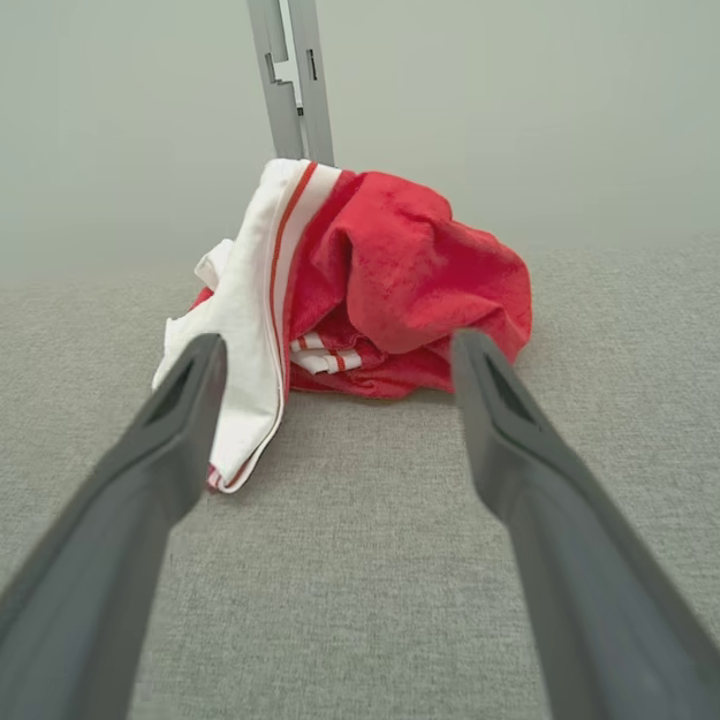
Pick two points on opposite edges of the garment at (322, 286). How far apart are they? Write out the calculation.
Physical size ≈ 12.4 cm
Endpoints: (266, 166), (374, 397)
Size in pixels = √((374 - 266)² + (397 - 166)²) = 255 px
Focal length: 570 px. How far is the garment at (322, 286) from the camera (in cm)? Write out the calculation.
Depth = focal length × physical size / size in pixels = 570 × 12.4 / 255 = 27.7 cm
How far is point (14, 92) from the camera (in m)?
0.772
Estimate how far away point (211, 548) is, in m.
0.234
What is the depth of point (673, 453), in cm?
24.4
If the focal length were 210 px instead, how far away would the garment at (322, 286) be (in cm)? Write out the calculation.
Depth = focal length × physical size / size in pixels = 210 × 12.4 / 255 = 10.2 cm
